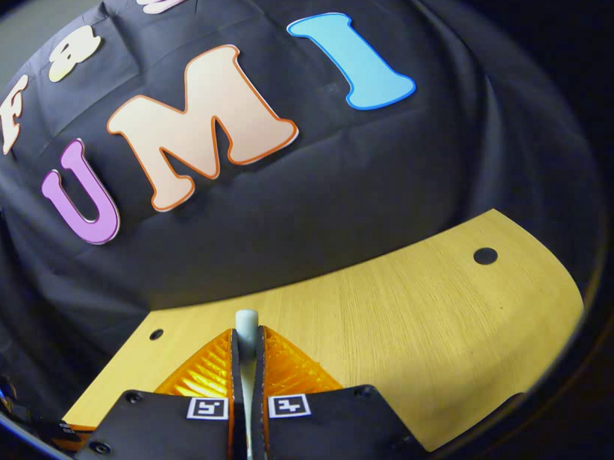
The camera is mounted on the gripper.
Prompt: How far away does the spot at pixel [43, 258] sit from the point where this was shot in millimetres? Just the number.
Response: 438

Prompt: Estimate the distance that separates the spot at pixel [43, 258] and the spot at pixel [447, 175]. Measure in millimetres. Just the number.
Response: 1244

Prompt: What's the front-to-back distance from the spot at pixel [447, 175] to the spot at pixel [108, 330], relative to the camera in millimetres? Just the number.
Response: 102

Prompt: What distance is the spot at pixel [307, 331] from the camera at in millimetres? Just the number.
Response: 402

